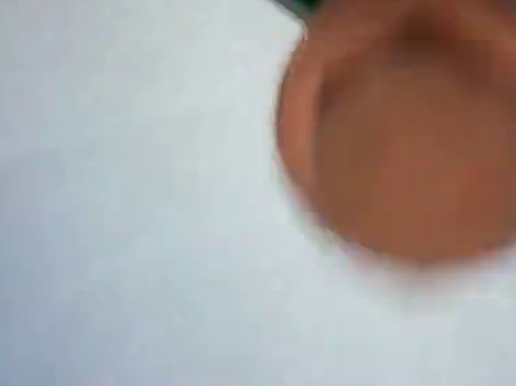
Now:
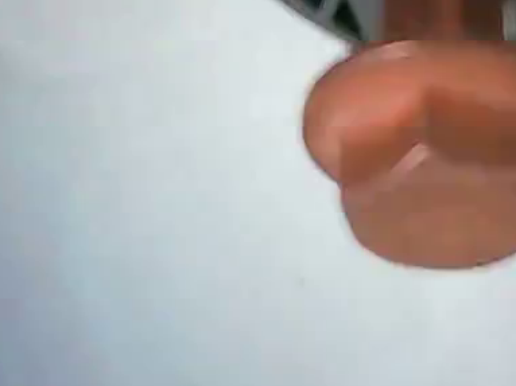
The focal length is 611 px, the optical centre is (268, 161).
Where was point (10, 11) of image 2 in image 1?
out of view
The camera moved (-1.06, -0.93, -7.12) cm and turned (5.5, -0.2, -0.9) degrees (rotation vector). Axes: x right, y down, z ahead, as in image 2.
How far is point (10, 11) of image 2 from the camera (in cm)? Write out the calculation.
Match in image 1: out of view, so can't triangulate
Estimated depth: about 19.6 cm
